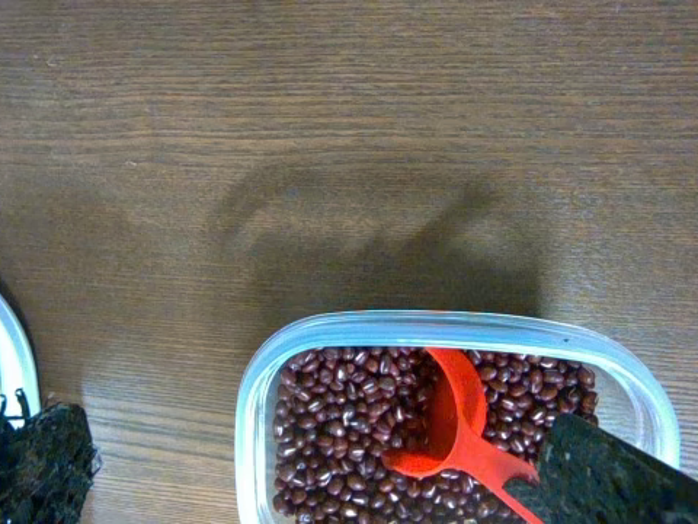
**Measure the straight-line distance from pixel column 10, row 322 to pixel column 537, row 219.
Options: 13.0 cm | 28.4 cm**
28.4 cm

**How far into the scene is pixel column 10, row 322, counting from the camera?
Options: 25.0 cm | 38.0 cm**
25.0 cm

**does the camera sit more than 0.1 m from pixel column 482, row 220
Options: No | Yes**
Yes

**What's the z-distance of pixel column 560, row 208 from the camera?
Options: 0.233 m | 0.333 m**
0.233 m

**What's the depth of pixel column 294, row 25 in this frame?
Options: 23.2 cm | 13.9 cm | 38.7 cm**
23.2 cm

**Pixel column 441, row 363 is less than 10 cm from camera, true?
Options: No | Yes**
No

